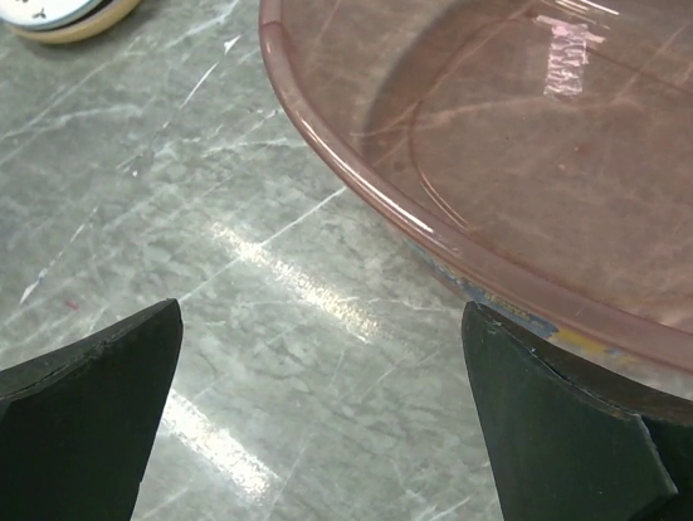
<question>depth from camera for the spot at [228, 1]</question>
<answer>The depth is 51.1 centimetres.</answer>
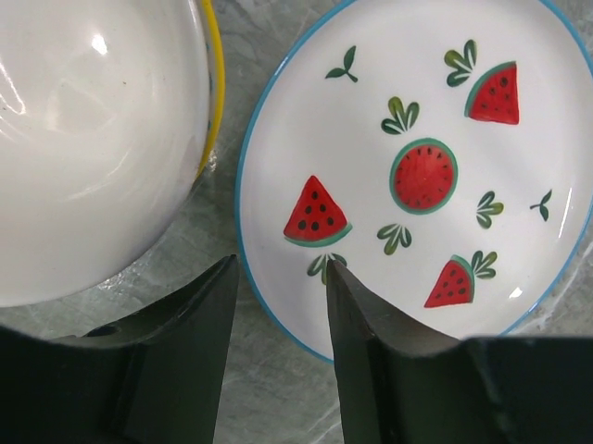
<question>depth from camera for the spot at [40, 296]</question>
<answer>The depth is 9.5 centimetres.</answer>
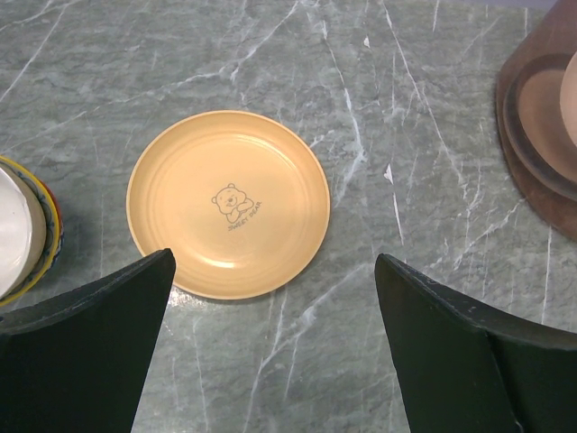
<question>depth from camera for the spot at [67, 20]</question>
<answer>The depth is 41.8 centimetres.</answer>
